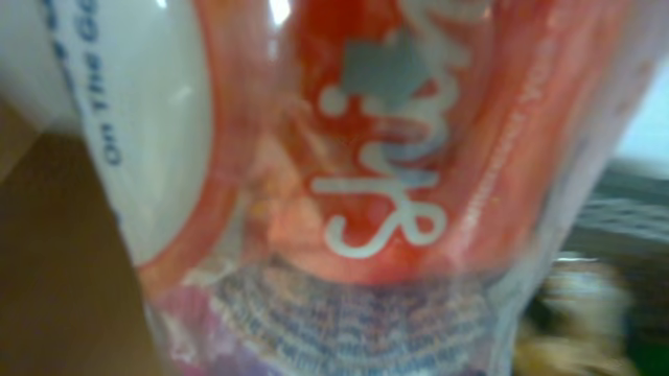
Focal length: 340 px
The spot at <647, 141> has a depth from the camera of 431 millimeters.
Taking depth into account, the spot at <651, 324> and the spot at <642, 132> are 269 millimeters apart.
From the viewpoint of this photo, the spot at <69, 300> is 498 millimeters away.
In this image, the depth of the spot at <642, 132> is roughly 423 millimeters.
